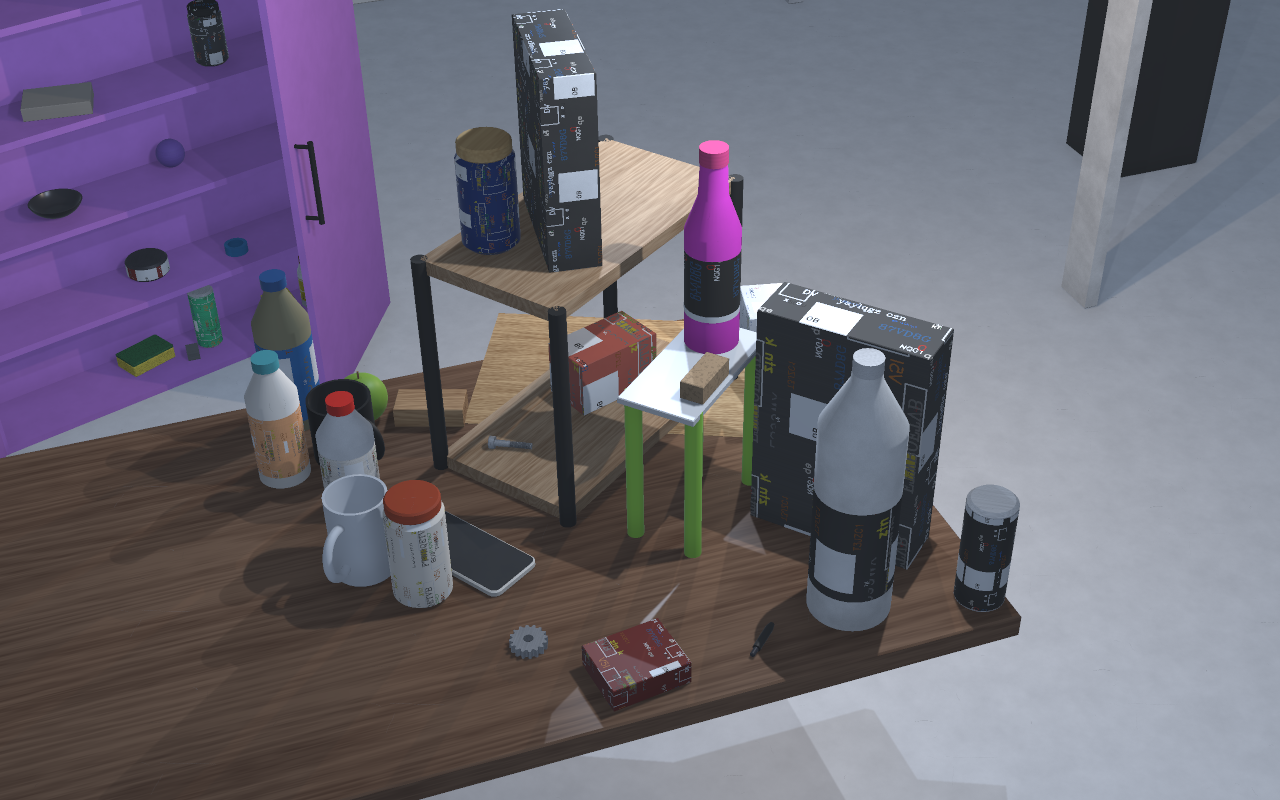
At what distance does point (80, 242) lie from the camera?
10.467 feet

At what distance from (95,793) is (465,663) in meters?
0.367

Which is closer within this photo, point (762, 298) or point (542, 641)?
point (542, 641)

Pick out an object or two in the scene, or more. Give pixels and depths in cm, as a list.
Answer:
- box [636,664]: 156.2 cm

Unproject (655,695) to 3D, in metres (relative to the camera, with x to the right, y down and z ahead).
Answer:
(0.015, 0.291, 1.565)

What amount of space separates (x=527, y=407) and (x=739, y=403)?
261mm

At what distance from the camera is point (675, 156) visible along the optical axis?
13.479ft

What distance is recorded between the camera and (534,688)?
1.577m

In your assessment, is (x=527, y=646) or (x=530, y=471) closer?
(x=527, y=646)

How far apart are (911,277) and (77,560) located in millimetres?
2284

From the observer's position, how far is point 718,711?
61.97 inches

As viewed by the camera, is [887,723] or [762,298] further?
[887,723]

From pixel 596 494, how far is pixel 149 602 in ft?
1.637

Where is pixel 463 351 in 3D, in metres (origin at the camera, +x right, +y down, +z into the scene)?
(-0.376, -0.103, 3.394)

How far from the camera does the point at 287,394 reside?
1781mm

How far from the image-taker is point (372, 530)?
1.663 meters

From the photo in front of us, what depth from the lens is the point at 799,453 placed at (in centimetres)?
170.0

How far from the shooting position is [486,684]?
1582 millimetres
